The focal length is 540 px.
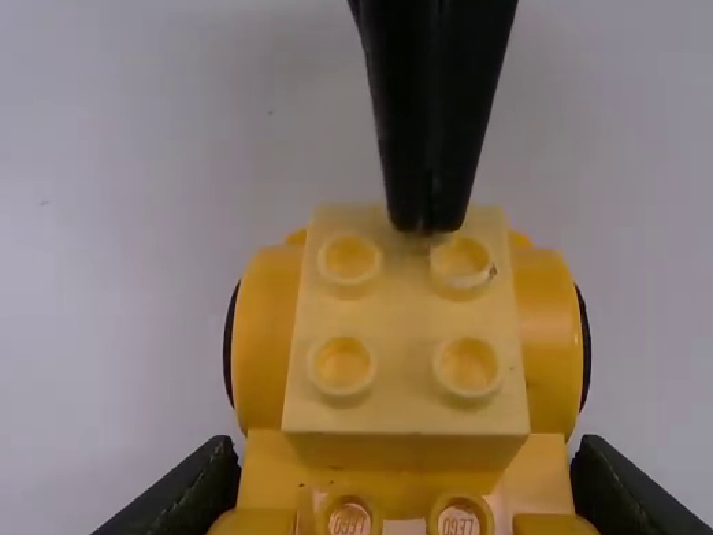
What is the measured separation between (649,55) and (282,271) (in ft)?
0.466

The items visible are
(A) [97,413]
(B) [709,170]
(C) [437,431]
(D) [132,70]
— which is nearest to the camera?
(C) [437,431]

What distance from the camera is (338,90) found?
15.9 centimetres

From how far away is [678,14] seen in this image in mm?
171

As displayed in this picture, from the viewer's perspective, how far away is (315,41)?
0.172m

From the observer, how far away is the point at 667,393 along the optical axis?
10.5 cm

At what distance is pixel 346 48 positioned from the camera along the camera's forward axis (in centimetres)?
17.0

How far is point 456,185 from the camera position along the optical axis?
72 millimetres

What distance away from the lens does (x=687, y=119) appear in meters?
0.146

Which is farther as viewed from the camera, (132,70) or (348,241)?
(132,70)

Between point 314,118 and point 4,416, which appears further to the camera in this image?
point 314,118

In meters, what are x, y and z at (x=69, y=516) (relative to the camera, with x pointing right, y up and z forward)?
(-0.053, -0.046, 0.102)

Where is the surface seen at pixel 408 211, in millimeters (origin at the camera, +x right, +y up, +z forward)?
(7, 8, 75)

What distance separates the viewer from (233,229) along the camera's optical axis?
0.135 metres

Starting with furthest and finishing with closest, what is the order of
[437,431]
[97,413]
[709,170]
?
[709,170], [97,413], [437,431]

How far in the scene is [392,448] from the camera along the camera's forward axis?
2.90 inches

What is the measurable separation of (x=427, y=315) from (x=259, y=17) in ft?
0.474

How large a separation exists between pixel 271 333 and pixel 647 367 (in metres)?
0.079

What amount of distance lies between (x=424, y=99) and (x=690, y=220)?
0.099 meters

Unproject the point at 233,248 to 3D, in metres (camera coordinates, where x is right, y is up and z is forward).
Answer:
(-0.030, 0.005, 0.132)

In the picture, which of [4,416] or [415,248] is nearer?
[415,248]

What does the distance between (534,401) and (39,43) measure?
18.7 centimetres
